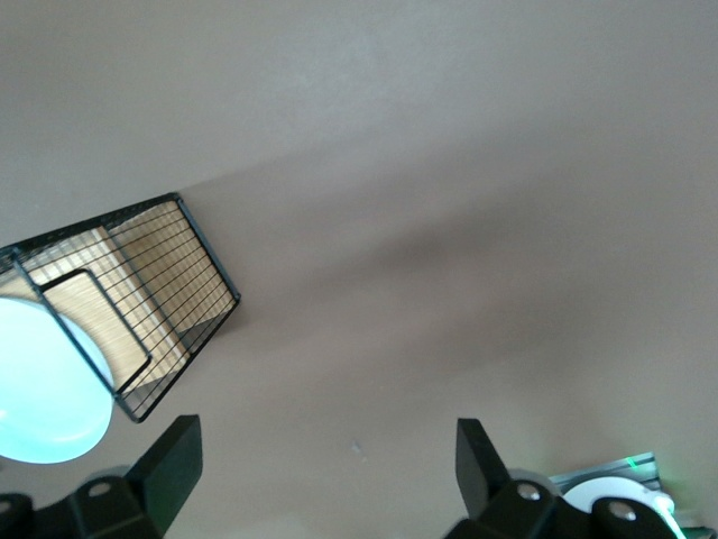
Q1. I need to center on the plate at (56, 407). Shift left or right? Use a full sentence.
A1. With the gripper as reference, the plate at (56, 407) sits to the left.

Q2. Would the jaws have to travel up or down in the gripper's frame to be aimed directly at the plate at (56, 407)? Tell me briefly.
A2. The gripper should go down.

